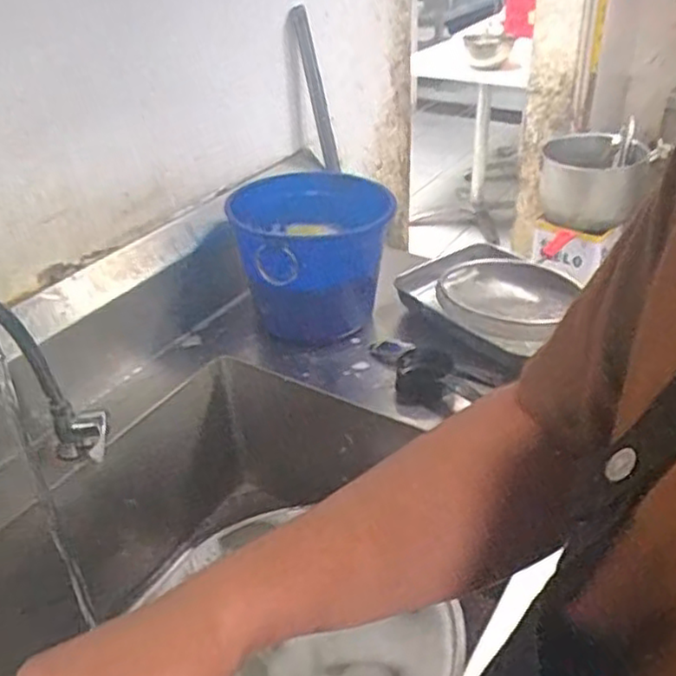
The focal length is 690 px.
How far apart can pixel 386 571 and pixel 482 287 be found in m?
0.694

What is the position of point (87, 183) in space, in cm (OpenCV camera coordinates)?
(-28.2, -17.4, 78.2)

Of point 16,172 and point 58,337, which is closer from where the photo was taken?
point 16,172

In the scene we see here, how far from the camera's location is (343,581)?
332 millimetres

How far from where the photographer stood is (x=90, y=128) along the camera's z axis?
68.4 centimetres

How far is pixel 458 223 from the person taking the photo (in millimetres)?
2430

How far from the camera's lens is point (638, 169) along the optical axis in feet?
6.343

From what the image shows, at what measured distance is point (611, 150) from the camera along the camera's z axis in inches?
74.95

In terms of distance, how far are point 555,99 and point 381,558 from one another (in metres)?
1.886

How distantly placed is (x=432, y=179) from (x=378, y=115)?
159.9cm

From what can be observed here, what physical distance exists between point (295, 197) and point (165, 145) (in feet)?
0.635

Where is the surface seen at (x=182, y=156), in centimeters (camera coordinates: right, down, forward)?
(-19.1, -22.3, 85.4)

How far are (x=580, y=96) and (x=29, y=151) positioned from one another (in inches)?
65.44

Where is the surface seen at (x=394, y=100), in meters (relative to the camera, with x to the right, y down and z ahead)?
(0.100, -0.417, 1.220)

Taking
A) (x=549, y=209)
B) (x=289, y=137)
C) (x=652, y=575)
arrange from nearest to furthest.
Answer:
1. (x=652, y=575)
2. (x=289, y=137)
3. (x=549, y=209)

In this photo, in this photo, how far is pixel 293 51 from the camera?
897 mm

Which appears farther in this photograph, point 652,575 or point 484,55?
point 484,55

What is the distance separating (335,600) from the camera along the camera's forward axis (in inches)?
13.06

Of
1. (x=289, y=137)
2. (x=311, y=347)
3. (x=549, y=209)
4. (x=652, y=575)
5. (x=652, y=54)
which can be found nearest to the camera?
(x=652, y=575)

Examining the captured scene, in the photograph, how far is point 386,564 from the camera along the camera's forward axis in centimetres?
33.9

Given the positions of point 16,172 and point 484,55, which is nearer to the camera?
point 16,172

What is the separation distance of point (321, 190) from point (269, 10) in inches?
9.50

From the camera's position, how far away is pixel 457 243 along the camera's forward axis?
2423 millimetres
